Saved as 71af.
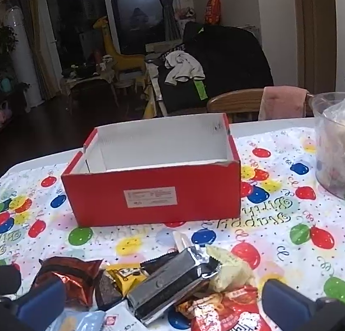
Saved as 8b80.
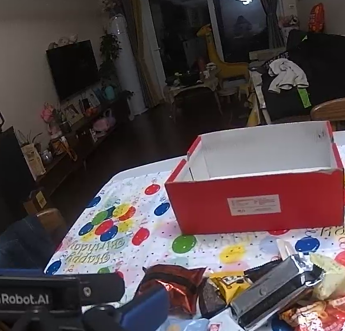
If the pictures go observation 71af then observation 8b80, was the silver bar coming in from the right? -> no
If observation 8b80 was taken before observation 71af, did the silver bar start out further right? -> yes
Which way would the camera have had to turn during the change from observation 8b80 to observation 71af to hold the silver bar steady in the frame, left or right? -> left
